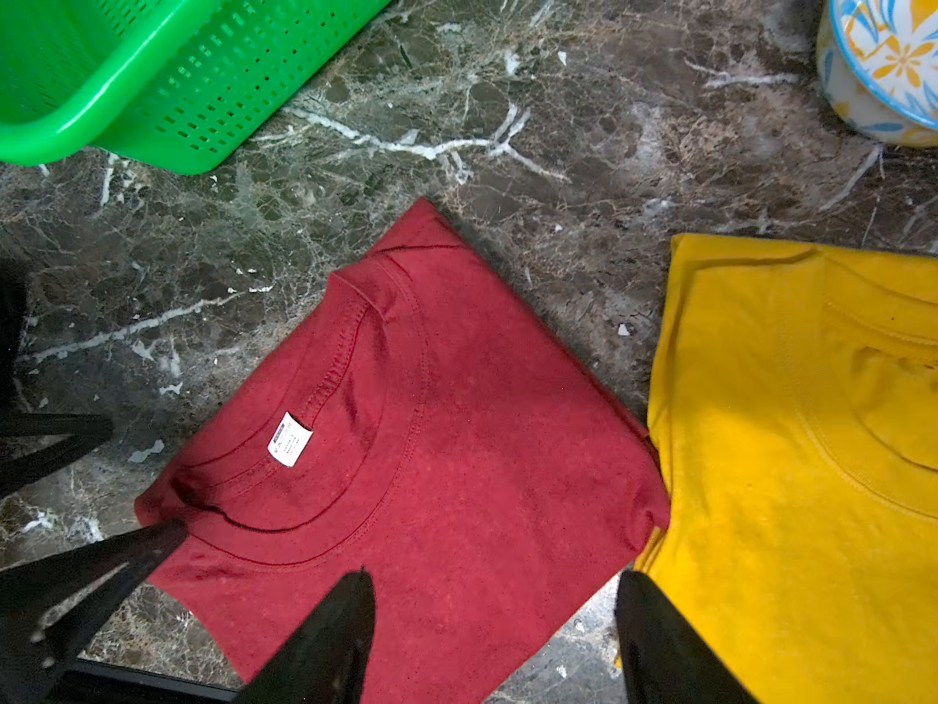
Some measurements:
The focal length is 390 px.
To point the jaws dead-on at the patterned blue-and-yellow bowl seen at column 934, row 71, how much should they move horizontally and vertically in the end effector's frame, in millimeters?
You'd move 223 mm to the right and 121 mm up.
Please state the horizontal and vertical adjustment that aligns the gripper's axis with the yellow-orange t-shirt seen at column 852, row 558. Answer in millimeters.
In the gripper frame, pointing the fingers straight at the yellow-orange t-shirt seen at column 852, row 558 calls for a shift of 179 mm to the right and 82 mm down.
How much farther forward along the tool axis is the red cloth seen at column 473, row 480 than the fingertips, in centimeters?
10.9 cm along the approach axis.
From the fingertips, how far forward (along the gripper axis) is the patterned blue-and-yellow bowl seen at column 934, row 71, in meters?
About 0.178 m, forward only.
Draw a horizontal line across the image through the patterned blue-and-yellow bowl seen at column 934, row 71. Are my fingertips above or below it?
In the image, the fingertips are below the patterned blue-and-yellow bowl seen at column 934, row 71.
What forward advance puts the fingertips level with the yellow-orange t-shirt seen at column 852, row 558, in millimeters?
73 mm from the fingertips.
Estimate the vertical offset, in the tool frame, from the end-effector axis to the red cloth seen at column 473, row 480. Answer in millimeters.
The gripper's vertical error to the red cloth seen at column 473, row 480, expressed in its own frame, is 69 mm down.
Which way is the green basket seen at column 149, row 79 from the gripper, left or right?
For the green basket seen at column 149, row 79, it's left.
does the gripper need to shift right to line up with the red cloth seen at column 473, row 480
No.
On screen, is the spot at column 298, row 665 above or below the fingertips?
The spot at column 298, row 665 appears below the fingertips in the image.
